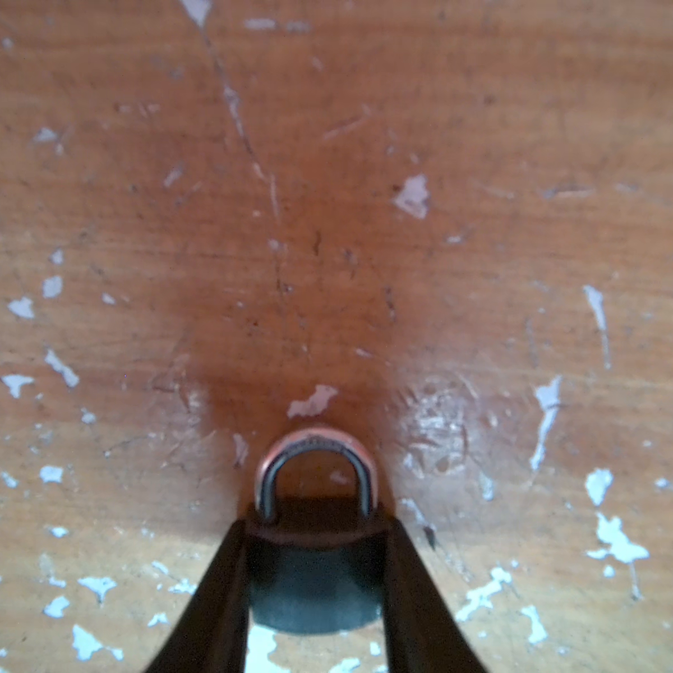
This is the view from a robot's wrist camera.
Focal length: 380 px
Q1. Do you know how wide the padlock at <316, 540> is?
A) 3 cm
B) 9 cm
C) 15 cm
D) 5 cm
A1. A) 3 cm

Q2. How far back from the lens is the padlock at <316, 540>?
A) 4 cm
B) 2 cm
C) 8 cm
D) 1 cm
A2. C) 8 cm

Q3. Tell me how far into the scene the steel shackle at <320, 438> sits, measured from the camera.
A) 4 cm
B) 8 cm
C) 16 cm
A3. B) 8 cm

